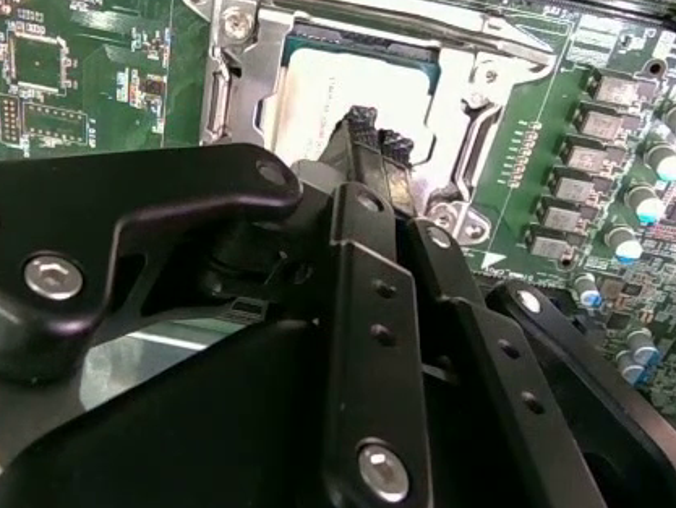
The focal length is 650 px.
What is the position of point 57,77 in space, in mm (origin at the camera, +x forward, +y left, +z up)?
(183, 83, 52)

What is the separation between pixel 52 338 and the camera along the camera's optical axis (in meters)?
0.067

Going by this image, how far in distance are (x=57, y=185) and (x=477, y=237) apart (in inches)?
5.81

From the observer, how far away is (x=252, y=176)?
0.107 metres

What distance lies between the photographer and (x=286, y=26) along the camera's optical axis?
16.5cm

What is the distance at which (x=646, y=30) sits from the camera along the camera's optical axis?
16.8 cm

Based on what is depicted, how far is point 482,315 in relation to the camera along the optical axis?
0.330 feet

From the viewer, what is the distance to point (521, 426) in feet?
0.261

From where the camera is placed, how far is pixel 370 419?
69 millimetres

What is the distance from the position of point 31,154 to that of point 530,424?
177 millimetres

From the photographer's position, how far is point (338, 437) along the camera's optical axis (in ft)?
0.213

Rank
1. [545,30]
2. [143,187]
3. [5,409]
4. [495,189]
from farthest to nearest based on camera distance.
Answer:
1. [495,189]
2. [545,30]
3. [143,187]
4. [5,409]

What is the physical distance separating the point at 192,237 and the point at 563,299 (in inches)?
5.83

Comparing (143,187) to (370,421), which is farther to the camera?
(143,187)

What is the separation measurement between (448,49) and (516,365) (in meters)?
0.103

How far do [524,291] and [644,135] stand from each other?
0.089m

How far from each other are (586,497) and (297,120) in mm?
129

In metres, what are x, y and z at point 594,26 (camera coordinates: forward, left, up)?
(0.168, -0.068, 0.060)

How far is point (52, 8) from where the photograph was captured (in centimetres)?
17.2

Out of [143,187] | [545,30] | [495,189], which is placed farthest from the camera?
[495,189]

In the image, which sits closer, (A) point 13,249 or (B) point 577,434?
(A) point 13,249

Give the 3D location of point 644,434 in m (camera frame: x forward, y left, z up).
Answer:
(0.097, -0.045, -0.026)

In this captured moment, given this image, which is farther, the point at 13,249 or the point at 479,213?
the point at 479,213
